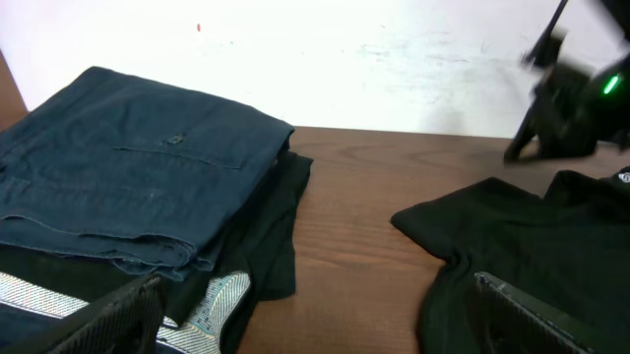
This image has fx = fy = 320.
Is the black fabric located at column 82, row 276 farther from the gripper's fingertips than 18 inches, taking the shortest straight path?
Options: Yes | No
No
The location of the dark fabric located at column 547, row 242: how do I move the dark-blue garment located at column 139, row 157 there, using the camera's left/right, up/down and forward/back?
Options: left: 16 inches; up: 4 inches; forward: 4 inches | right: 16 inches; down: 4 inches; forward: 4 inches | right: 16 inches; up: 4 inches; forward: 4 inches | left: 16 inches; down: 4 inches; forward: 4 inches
right: 16 inches; down: 4 inches; forward: 4 inches
